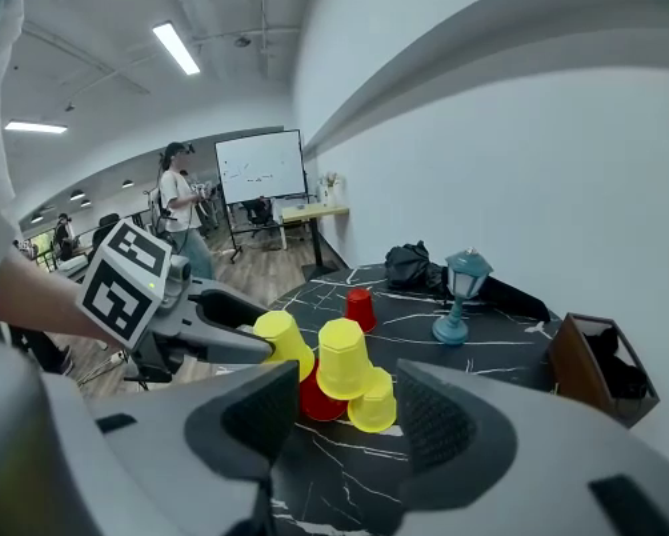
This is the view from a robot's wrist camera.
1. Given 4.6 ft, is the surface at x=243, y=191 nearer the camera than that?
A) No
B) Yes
A
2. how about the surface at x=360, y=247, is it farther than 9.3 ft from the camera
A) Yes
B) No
B
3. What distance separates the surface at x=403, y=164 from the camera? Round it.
3 ft
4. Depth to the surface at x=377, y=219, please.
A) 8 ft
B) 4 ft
B
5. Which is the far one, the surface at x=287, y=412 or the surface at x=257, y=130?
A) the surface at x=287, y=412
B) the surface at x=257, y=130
B
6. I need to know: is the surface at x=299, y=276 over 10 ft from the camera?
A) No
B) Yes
A
